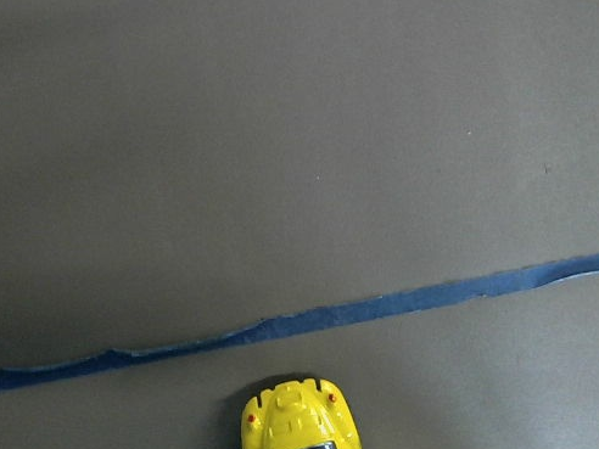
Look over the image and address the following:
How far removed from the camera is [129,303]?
0.229 meters

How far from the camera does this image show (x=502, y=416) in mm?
253

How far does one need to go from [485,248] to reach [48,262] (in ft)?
0.587

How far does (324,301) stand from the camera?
236 mm

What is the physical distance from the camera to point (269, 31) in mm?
216

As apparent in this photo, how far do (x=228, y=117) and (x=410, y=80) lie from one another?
7.4 centimetres

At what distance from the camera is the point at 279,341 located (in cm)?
23.7

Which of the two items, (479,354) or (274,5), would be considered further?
(479,354)

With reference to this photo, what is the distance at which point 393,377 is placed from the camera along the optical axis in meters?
0.245

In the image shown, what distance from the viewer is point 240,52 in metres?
0.216

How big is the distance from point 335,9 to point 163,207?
0.103 metres

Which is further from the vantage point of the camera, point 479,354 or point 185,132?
point 479,354

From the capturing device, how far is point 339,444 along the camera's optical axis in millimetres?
216

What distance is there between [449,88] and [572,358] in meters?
0.130

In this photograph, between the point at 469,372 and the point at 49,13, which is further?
the point at 469,372

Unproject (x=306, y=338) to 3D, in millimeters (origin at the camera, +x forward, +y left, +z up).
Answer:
(238, -3, -48)

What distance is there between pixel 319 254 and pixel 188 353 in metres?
0.068

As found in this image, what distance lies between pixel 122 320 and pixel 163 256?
32mm

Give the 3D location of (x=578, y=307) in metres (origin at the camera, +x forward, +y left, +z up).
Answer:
(0.247, -0.120, -0.036)

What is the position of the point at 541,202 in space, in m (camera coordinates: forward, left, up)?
(0.237, -0.101, 0.009)

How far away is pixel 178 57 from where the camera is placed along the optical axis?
0.214 meters
